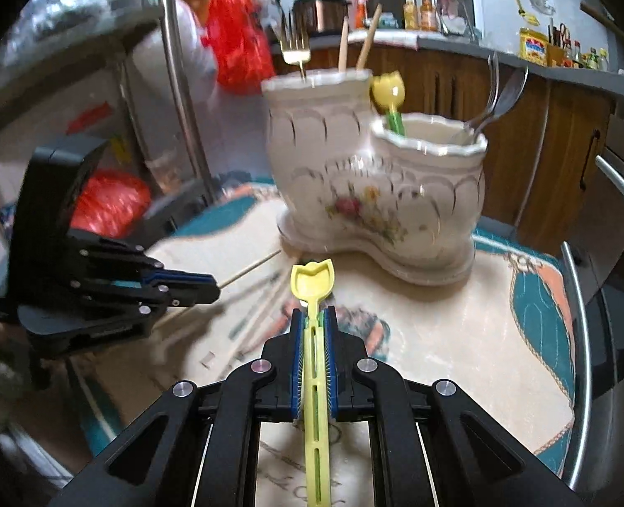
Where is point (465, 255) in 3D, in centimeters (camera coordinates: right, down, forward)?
(12.9, 0.1, 18.7)

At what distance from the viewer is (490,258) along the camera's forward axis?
20.6 cm

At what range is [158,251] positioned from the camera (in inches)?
10.56

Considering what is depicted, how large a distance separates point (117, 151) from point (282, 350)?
69.1cm

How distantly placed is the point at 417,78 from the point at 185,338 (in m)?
1.032

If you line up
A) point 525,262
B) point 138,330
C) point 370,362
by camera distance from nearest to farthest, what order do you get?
point 370,362 → point 138,330 → point 525,262

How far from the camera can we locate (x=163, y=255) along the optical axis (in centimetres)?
26.1

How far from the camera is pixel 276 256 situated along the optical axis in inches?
9.65

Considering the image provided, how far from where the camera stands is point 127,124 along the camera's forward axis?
22.16 inches

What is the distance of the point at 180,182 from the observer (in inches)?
20.39

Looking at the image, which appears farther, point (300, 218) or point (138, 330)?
point (300, 218)

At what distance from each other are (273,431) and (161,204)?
20.05 inches

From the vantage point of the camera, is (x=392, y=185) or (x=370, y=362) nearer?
(x=370, y=362)

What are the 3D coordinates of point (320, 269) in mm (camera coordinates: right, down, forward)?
(5, 9, 148)

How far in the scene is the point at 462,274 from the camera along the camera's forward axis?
0.580ft

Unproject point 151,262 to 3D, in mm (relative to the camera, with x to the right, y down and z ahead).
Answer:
(-124, 7, 169)

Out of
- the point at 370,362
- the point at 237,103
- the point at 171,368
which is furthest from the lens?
the point at 237,103

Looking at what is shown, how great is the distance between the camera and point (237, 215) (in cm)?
30.1

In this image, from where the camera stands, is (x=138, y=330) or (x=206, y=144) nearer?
(x=138, y=330)

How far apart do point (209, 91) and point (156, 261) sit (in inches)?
31.66

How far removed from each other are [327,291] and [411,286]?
0.309ft

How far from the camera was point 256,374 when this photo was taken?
0.076m

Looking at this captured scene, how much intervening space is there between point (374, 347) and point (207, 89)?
90.1cm
